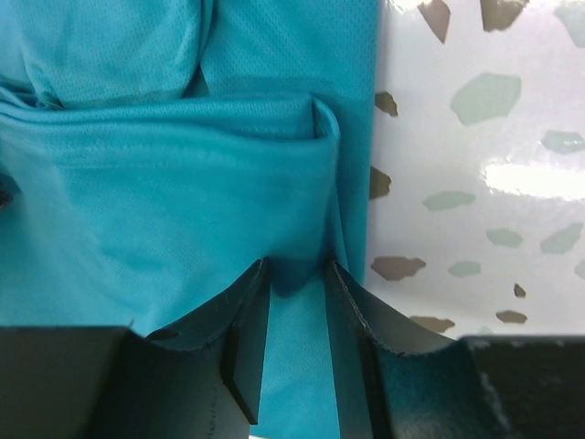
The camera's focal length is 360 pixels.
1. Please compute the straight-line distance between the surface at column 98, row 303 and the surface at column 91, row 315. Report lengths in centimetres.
Somewhere around 1.4 cm.
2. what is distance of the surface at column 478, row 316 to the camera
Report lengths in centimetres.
14.3 cm, roughly.
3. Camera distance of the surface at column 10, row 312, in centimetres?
The camera is 23.5 cm from the surface at column 10, row 312.
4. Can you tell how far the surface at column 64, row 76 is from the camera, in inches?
Its depth is about 5.4 in.
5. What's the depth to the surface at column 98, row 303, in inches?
Approximately 7.8 in.
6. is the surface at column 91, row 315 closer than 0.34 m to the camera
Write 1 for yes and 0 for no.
1
